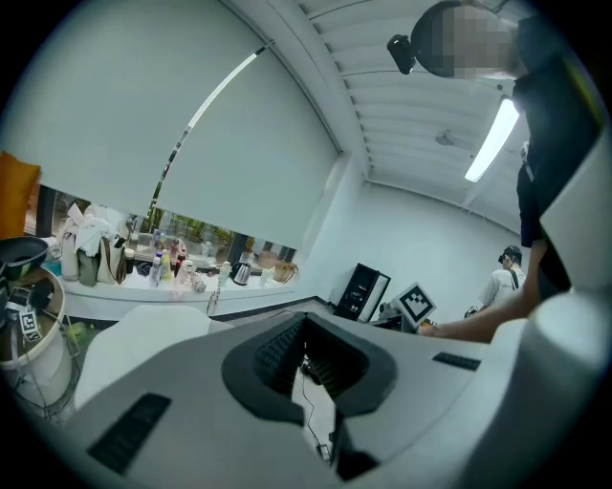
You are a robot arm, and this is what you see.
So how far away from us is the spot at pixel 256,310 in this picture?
approx. 157 centimetres
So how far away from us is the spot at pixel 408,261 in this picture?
approx. 231 centimetres
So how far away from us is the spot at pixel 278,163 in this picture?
approx. 136 centimetres
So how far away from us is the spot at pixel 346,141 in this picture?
approx. 190 centimetres
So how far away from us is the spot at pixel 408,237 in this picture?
approx. 237 centimetres
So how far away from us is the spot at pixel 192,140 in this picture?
approx. 72 centimetres
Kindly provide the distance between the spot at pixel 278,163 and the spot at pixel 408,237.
approx. 253 centimetres
